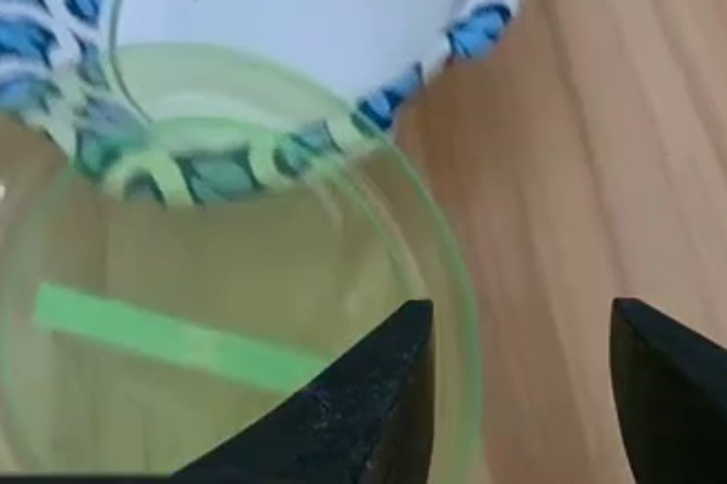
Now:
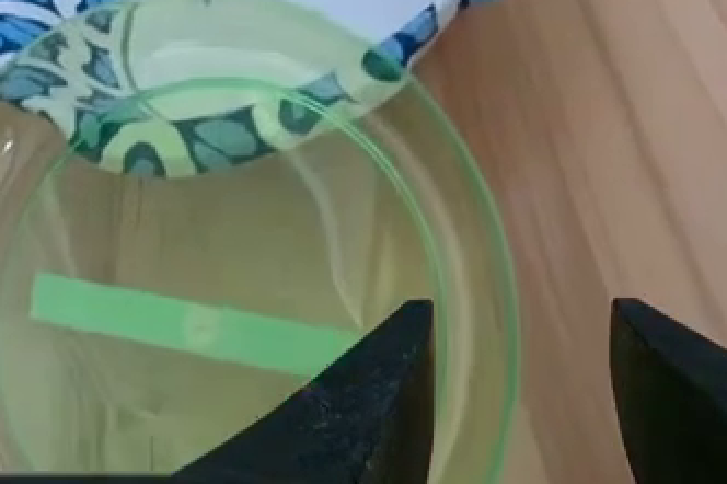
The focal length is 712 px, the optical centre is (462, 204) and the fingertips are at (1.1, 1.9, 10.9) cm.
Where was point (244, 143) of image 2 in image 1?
[238, 180]
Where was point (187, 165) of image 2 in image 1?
[184, 196]
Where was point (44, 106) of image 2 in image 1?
[45, 123]
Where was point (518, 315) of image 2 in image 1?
[477, 338]
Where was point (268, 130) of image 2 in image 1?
[262, 171]
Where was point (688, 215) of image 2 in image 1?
[631, 254]
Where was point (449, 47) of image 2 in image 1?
[432, 102]
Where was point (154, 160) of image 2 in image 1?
[153, 188]
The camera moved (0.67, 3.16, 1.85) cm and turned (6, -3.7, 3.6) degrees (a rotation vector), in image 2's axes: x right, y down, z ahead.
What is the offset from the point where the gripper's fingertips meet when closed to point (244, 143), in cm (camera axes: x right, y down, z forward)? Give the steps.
In image 1: (238, 180)
Lens distortion: small
Without the rotation = (238, 180) rotated by (-6, 3.7, -3.6) degrees = (288, 267)
Shift in y = 267 − 143 = 124 px
Pixels from centre = 267 − 204 = 63 px
Depth = (focal length × move down − pixels from centre × move ahead) / shift = (712 × 3.16 − 63 × 1.85) / 124 = (2249.92 − 116.55) / 124 = 2133.37 / 124 = 17.2 cm
Right of the camera = (x − centre x) × depth / focal length = (244 − 462) × 17.2 / 712 = -5.3 cm
Down from the camera = (y − centre y) × depth / focal length = (143 − 204) × 17.2 / 712 = -1.5 cm
From the fingertips = (right, down, depth) − fingertips = (-5.3, -1.5, 17.2) − (1.1, 1.9, 10.9) = (-6.4, -3.4, 6.3) cm
If I closed now, would that point be between the fingertips? no
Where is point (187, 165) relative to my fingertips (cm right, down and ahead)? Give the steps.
In image 1: (184, 196)
Lens distortion: small
Without the rotation = (184, 196) rotated by (-6, 3.7, -3.6) degrees = (237, 286)
Shift in y = 286 − 165 = 121 px
Pixels from centre = 286 − 204 = 82 px
Depth = (focal length × move down − pixels from centre × move ahead) / shift = (712 × 3.16 − 82 × 1.85) / 121 = (2249.92 − 151.7) / 121 = 2098.22 / 121 = 17.3 cm
Right of the camera = (x − centre x) × depth / focal length = (187 − 462) × 17.3 / 712 = -6.7 cm
Down from the camera = (y − centre y) × depth / focal length = (165 − 204) × 17.3 / 712 = -0.9 cm
From the fingertips = (right, down, depth) − fingertips = (-6.7, -0.9, 17.3) − (1.1, 1.9, 10.9) = (-7.8, -2.8, 6.4) cm
If I closed now, would that point be between the fingertips? no
